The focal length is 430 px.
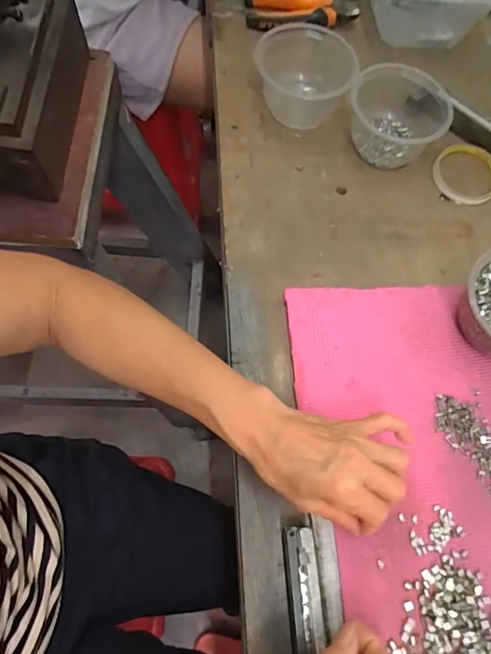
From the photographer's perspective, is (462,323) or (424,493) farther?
(462,323)

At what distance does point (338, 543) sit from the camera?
13.47 inches

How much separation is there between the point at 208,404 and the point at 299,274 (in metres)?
0.20

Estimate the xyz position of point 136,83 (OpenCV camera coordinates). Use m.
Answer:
(-0.191, -0.436, 0.837)

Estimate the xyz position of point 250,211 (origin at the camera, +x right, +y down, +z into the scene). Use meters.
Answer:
(0.009, -0.125, 0.487)

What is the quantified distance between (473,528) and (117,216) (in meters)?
1.13

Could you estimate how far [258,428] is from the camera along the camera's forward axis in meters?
0.31

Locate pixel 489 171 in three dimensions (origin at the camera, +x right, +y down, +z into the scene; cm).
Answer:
(30.6, -19.1, 52.6)

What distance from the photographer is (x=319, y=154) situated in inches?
20.41

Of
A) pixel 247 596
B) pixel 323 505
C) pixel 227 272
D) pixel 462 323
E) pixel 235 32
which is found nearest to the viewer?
pixel 323 505

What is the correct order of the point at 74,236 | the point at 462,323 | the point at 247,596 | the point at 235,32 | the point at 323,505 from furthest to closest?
1. the point at 235,32
2. the point at 74,236
3. the point at 462,323
4. the point at 247,596
5. the point at 323,505

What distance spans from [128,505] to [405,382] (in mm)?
353

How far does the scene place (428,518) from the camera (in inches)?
13.87

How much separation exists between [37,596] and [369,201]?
0.53m

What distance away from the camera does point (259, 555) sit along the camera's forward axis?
348mm

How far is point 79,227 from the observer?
51.7cm

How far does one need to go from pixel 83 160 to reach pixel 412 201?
15.37 inches

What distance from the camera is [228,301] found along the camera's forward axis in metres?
0.45

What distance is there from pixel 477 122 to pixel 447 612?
536 mm

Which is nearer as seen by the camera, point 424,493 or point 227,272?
point 424,493

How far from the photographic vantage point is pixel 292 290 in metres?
0.44

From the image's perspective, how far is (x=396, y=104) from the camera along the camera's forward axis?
1.781ft

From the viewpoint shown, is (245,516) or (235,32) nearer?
(245,516)
